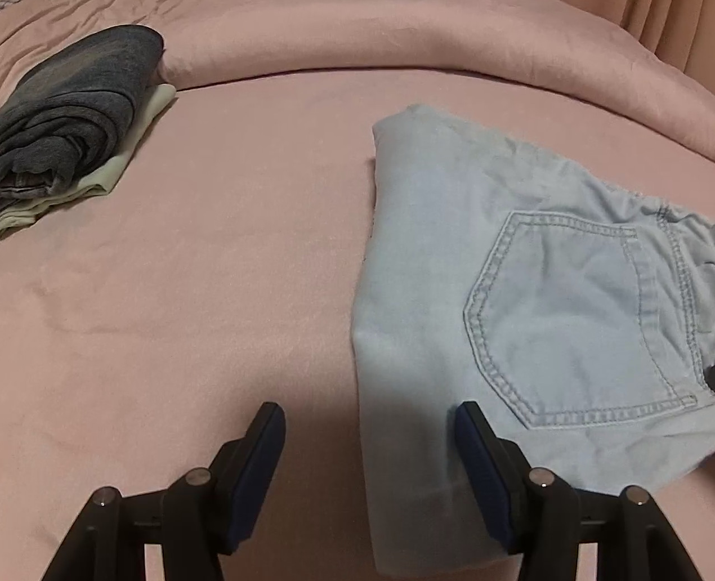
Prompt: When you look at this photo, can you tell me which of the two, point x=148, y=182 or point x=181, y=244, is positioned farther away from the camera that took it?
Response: Point x=148, y=182

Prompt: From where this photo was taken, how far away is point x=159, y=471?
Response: 100 mm

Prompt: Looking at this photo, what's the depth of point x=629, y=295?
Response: 125 mm

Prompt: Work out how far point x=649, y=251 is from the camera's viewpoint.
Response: 134 mm

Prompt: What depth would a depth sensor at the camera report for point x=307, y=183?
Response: 192 mm

